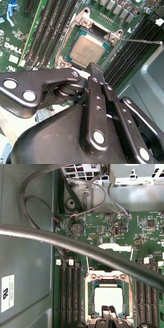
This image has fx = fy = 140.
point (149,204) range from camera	0.23 meters
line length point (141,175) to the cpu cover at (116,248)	0.09 meters
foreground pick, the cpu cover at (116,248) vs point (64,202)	the cpu cover at (116,248)
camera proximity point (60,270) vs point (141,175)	point (141,175)
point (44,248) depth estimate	0.20 meters
